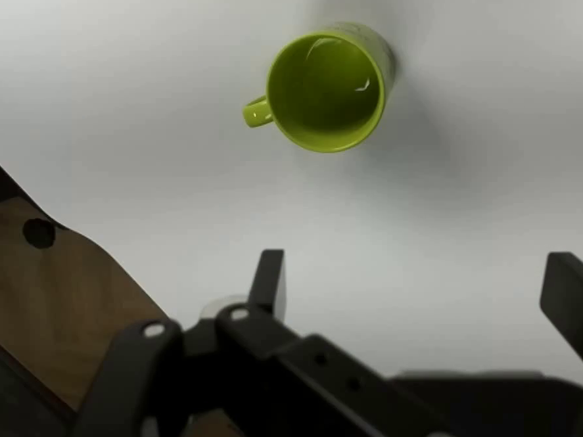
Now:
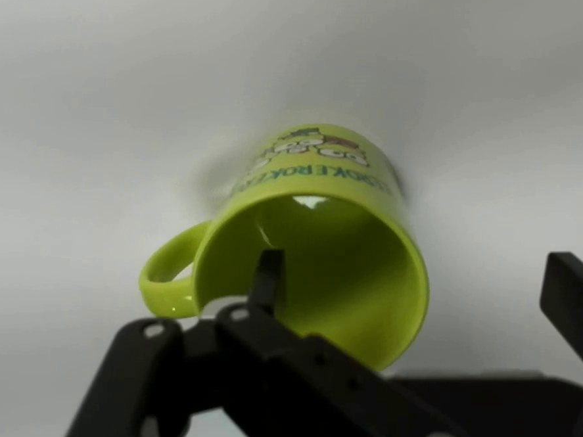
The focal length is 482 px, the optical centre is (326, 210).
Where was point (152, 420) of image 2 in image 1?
on the gripper
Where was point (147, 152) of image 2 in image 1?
[245, 51]
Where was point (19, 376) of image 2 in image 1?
[179, 209]
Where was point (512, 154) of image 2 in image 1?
[462, 26]
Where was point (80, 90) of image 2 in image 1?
[207, 17]
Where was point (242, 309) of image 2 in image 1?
on the gripper
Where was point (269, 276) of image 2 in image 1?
on the gripper
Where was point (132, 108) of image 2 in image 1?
[235, 24]
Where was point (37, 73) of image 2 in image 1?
[185, 10]
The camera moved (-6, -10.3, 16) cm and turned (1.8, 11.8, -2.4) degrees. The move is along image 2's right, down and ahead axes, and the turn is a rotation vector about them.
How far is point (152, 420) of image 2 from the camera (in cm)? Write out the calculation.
Same point in image 1: it moves with the camera, so can't triangulate
Depth by eye ≈ 8.4 cm
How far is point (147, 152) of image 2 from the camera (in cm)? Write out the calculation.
Same point in image 1: (245, 51)
Lens distortion: small
Without the rotation = (245, 51) rotated by (-1.8, -11.8, 2.4) degrees = (146, 54)
Disparity in y = 54 − 152 = -98 px
Pixels from centre = 54 − 210 = -156 px
Depth = (focal length × move down − pixels from centre × move ahead) / disparity = (482 × (-10.3) − (-156) × 16) / (-98) = (-4964.6 − (-2496)) / (-98) = -2468.6 / (-98) = 25.2 cm
